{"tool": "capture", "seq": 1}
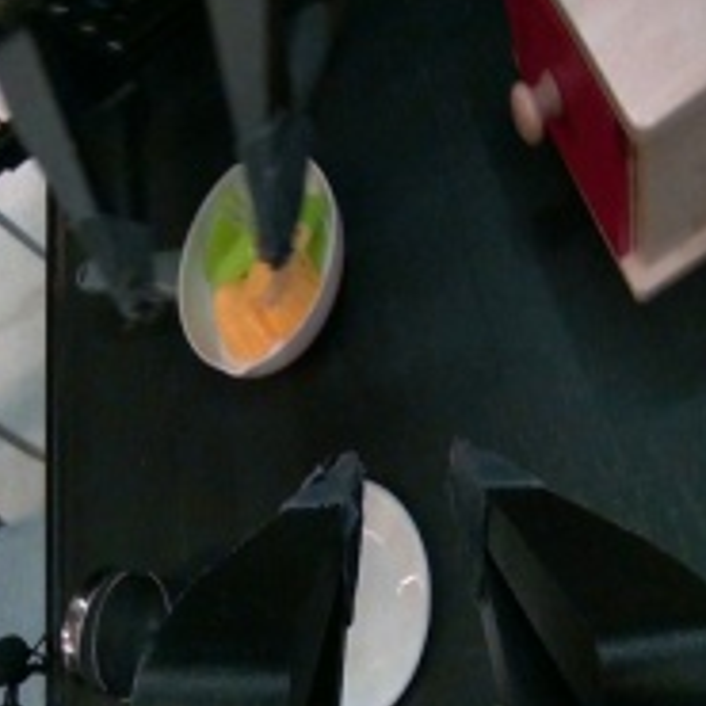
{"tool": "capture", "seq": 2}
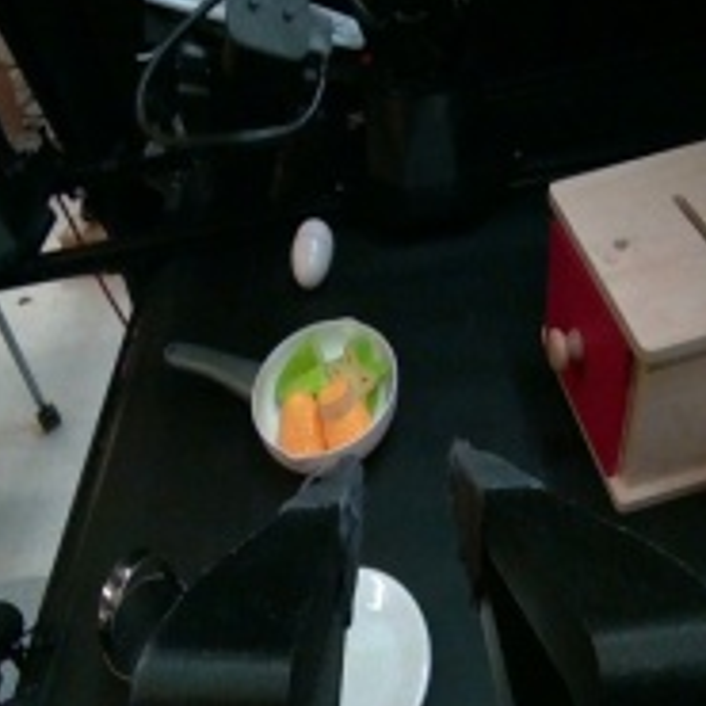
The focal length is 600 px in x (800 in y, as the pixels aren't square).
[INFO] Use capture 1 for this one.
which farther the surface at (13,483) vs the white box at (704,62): surface at (13,483)
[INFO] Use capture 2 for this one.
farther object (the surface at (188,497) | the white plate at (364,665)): surface at (188,497)
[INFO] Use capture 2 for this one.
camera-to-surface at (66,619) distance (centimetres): 40.6
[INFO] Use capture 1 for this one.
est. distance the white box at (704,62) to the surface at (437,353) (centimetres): 17.3
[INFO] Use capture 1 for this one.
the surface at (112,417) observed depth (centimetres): 43.3
